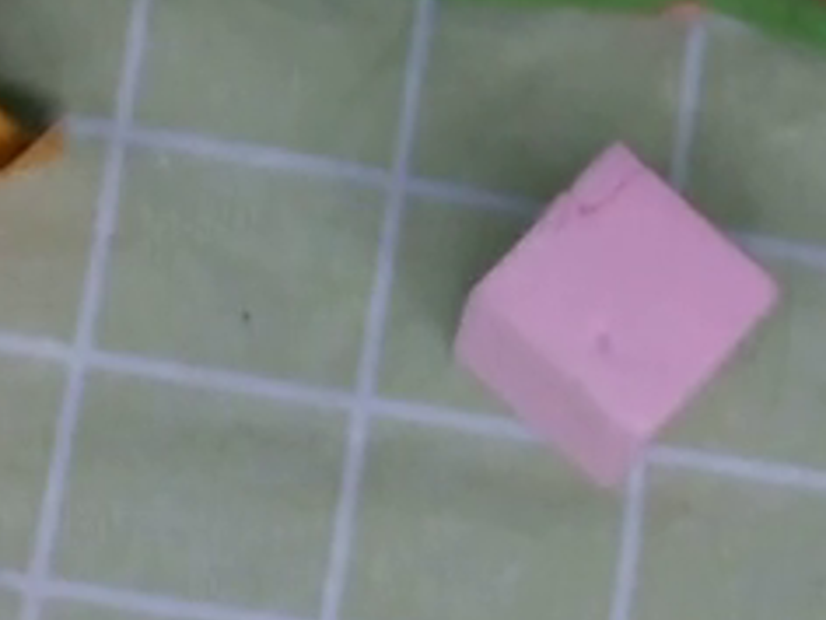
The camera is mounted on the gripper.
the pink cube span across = 4.5 centimetres.
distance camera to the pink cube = 32.7 centimetres.
